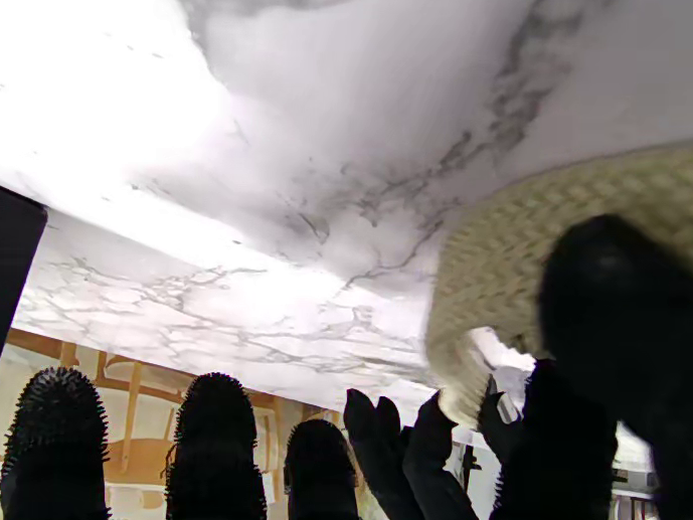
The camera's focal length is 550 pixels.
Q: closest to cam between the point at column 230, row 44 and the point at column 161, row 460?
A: the point at column 230, row 44
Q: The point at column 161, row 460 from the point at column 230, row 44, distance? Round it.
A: approximately 70 centimeters
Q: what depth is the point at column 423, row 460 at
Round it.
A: approximately 28 centimeters
